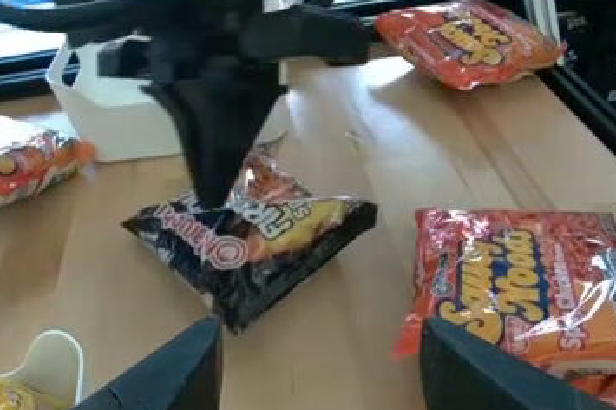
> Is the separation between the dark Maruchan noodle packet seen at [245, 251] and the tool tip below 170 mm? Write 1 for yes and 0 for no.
0
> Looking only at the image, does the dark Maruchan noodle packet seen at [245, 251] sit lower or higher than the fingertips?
higher
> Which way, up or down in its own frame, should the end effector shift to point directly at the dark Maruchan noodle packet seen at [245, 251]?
down
